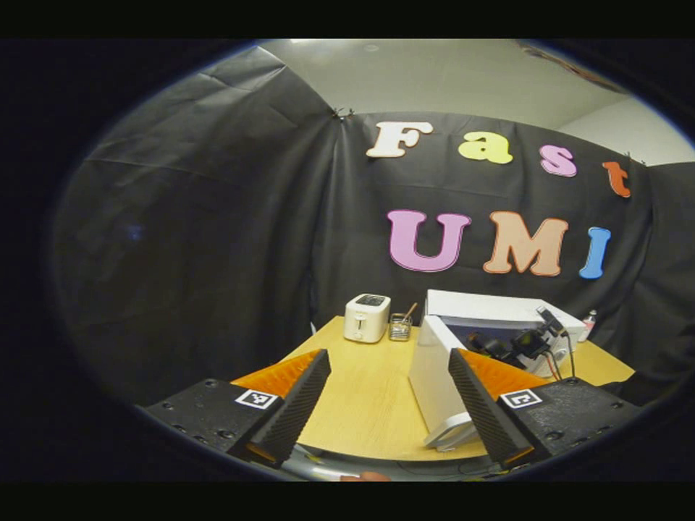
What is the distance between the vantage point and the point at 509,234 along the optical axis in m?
0.710

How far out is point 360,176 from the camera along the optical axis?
899 millimetres

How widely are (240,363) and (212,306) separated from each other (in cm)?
26.3

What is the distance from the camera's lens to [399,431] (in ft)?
1.021

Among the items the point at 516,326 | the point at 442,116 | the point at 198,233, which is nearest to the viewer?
the point at 516,326

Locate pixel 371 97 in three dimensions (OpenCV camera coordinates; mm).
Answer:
(93, -1313, 1250)

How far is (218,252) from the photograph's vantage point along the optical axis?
1.843 feet

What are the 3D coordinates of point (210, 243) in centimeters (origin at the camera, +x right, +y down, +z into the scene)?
(-36.6, -5.1, 53.2)

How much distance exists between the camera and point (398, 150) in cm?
83.4

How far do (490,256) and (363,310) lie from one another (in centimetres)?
52.9

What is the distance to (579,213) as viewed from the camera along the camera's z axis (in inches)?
22.33

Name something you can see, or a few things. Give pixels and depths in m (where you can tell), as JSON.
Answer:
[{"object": "light wood-grain bench", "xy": [369, 405], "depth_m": 0.402}, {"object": "door", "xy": [434, 376]}]

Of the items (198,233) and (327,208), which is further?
(327,208)

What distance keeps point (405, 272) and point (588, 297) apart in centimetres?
86.8

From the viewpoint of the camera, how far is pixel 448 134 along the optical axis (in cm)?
74.0

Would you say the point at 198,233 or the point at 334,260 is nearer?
the point at 198,233

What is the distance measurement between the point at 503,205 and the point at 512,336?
1.920 feet

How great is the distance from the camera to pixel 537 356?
1.062 ft
